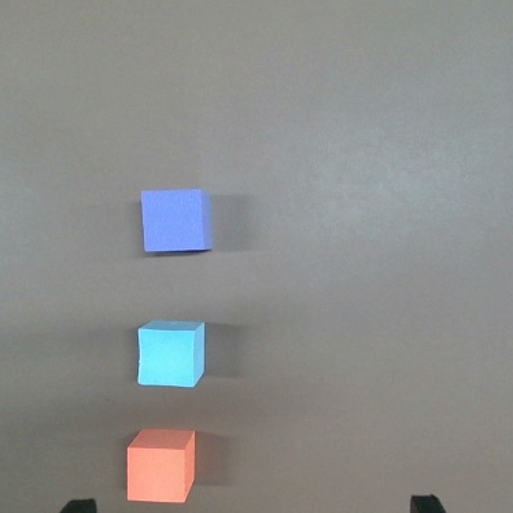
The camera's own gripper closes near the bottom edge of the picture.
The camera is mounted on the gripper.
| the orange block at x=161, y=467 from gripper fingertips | 42.7 cm. |
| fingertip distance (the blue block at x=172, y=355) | 38.6 cm. |
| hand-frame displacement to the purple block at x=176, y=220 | Left: 9.8 cm, up: 10.9 cm and forward: 37.7 cm. |
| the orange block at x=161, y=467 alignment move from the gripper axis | Left: 12.2 cm and down: 14.7 cm. |
